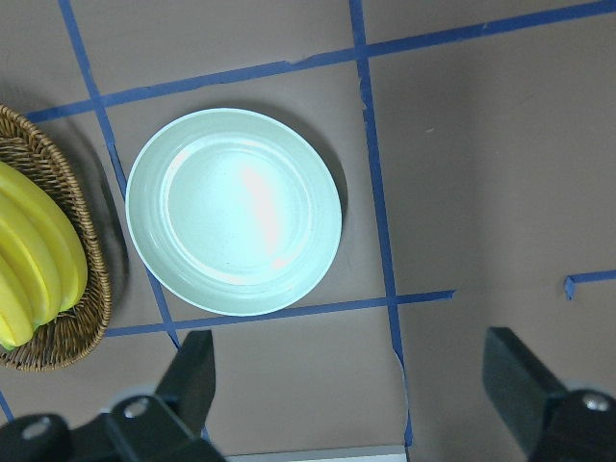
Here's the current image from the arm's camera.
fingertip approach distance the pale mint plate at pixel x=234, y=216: 10.6 inches
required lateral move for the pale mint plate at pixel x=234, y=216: left
